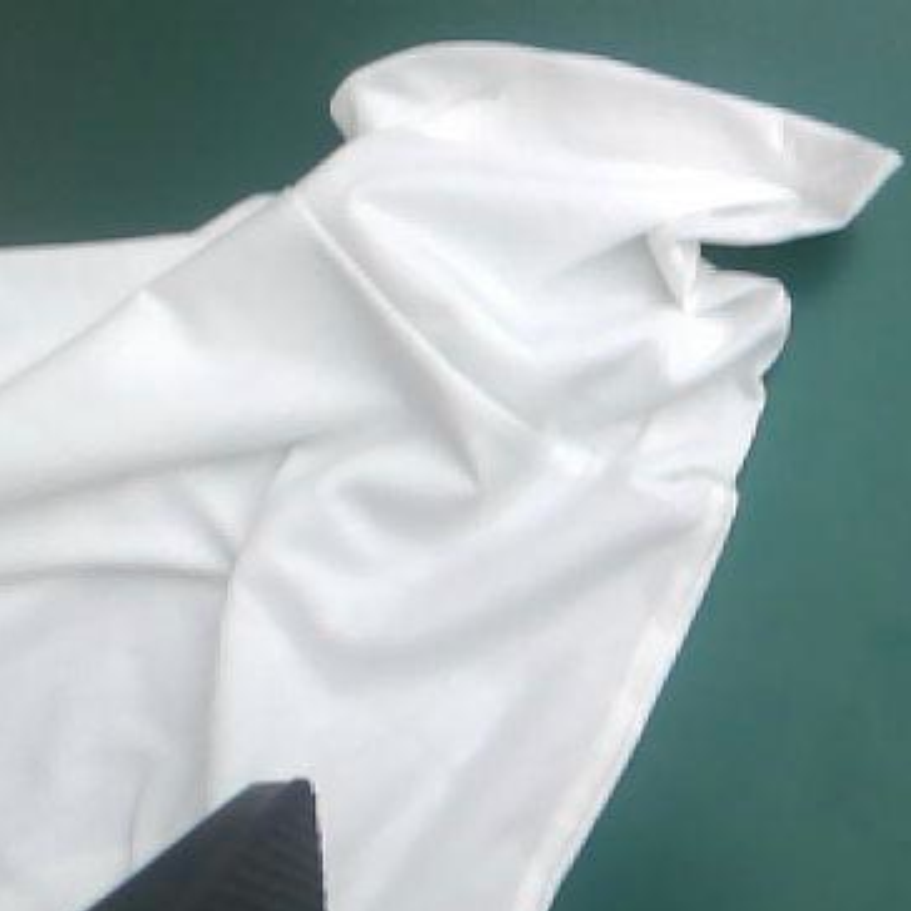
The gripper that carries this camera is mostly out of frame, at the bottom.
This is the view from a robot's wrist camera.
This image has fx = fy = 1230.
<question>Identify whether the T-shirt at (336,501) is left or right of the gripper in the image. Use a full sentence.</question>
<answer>To reach the T-shirt at (336,501), the hand has to go left.</answer>
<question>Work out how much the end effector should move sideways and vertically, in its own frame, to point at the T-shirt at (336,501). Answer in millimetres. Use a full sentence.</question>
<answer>The sideways and vertical offset from the gripper's axis to the T-shirt at (336,501) is 83 mm to the left and 36 mm down.</answer>
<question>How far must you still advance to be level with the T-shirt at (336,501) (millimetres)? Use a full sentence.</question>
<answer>Ignoring sideways offset, the T-shirt at (336,501) is ahead of the fingertips along the gripper's pointing direction by 217 mm.</answer>
